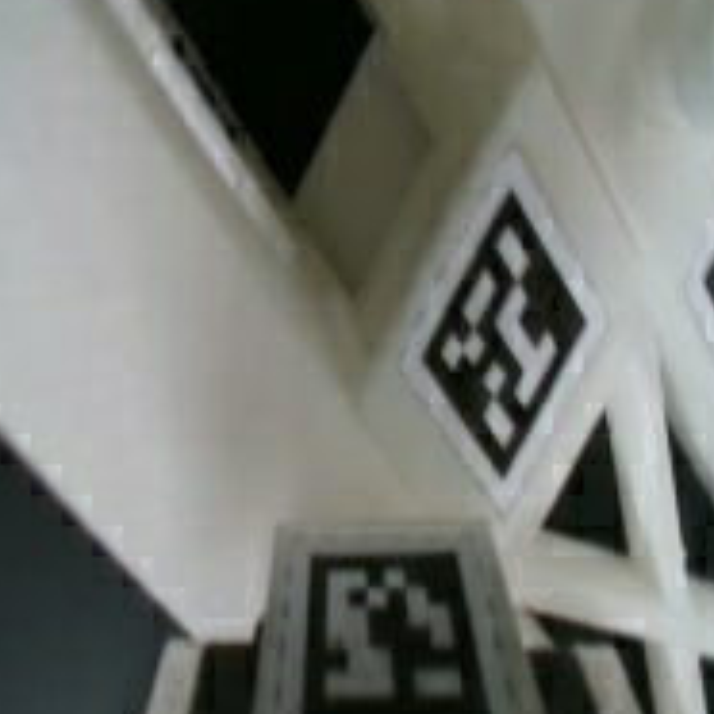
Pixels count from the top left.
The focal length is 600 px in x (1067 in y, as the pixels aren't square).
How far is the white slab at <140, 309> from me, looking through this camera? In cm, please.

Around 8cm.

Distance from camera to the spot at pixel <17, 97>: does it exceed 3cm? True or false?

true

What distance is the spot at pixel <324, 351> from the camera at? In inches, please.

Maybe 3in.

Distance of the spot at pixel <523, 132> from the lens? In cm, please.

It's about 9cm away.

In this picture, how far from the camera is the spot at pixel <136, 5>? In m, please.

I'd say 0.14m.

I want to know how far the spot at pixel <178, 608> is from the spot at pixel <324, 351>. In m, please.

My estimate is 0.03m.

